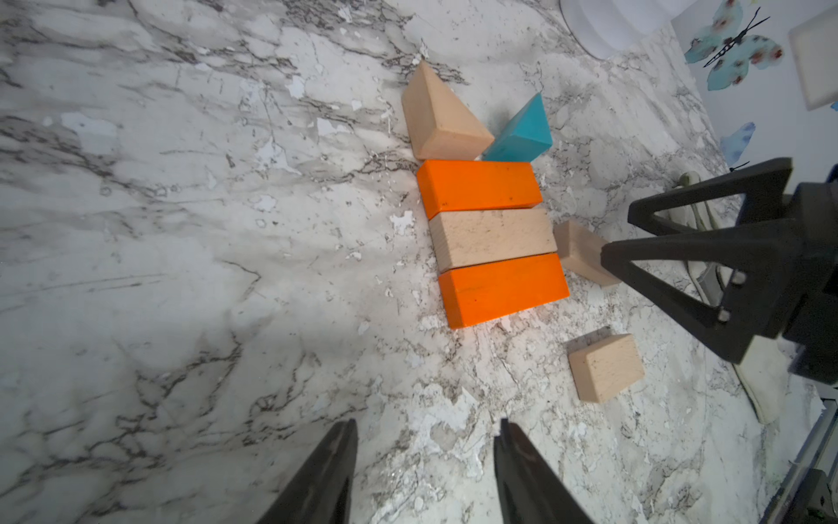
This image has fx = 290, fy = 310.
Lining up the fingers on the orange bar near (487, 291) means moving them 0.036 meters right and 0.003 meters up.
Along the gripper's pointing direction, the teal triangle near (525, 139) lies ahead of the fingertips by 0.139 meters.
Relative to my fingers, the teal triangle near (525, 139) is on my right.
